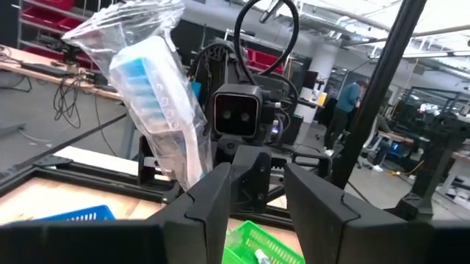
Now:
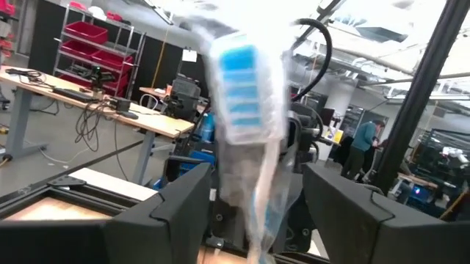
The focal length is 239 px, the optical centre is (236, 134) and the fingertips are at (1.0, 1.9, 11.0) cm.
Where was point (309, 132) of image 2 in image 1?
[271, 106]
